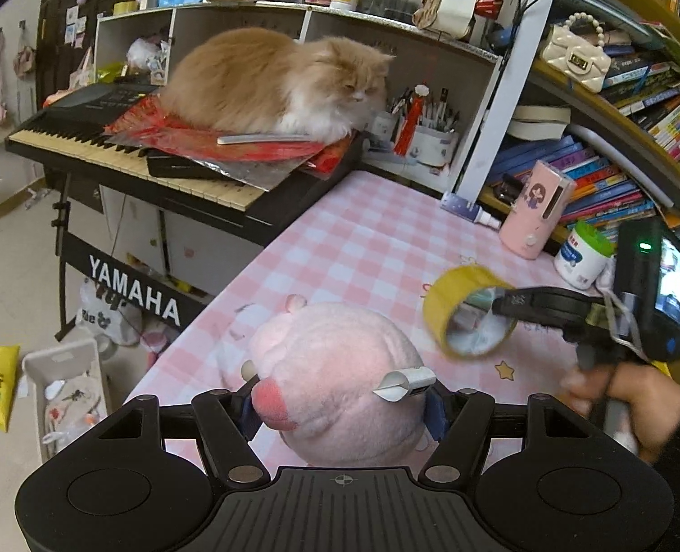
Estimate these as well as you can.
Question: I want to know how far the point at (426, 177) is from the camera. In centimeters, please.
Answer: It's 69.8 cm away.

Question: Looking at this photo, what's the depth of the point at (469, 467) in centimeters?
Answer: Its depth is about 5.9 cm.

Question: Could you check if the pink plush at (340, 380) is closer to the camera than 18 cm?
Answer: yes

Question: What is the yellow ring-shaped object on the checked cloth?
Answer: It is a roll of tape.

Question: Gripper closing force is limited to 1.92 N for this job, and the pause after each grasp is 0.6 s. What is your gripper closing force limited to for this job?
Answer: My gripper closing force is limited to 1.92 N.

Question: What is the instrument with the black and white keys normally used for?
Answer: Playing music.

Question: What is the distance between the camera and the table at (367, 250) in centimeters?
Answer: Somewhere near 42.5 cm.

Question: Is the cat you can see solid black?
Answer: No, the cat is orange and white.

